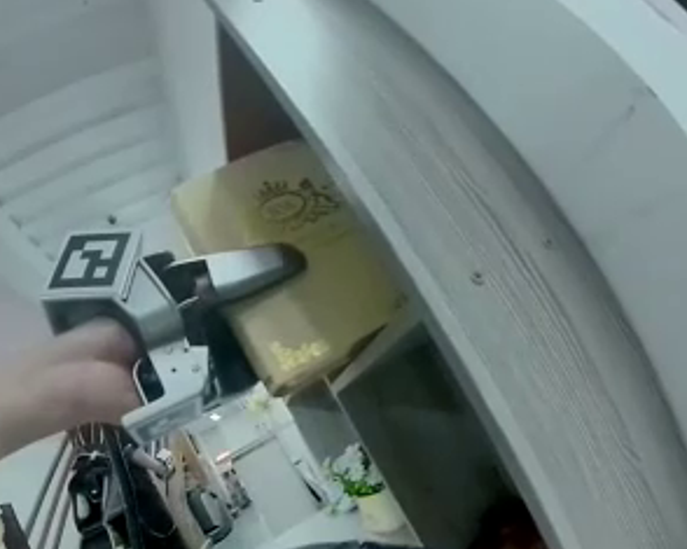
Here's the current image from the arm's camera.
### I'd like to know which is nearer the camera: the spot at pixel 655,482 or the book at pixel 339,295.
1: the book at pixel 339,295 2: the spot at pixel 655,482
2: the spot at pixel 655,482

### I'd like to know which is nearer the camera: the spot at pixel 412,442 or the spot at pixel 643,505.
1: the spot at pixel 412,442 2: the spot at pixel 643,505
2: the spot at pixel 643,505

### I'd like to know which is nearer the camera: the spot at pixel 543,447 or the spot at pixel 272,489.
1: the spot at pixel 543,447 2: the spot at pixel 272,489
1: the spot at pixel 543,447

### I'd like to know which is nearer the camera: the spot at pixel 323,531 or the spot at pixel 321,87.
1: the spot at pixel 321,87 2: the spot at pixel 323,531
1: the spot at pixel 321,87

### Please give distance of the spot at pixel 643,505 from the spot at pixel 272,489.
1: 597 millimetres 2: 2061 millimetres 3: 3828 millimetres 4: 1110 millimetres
2: 2061 millimetres

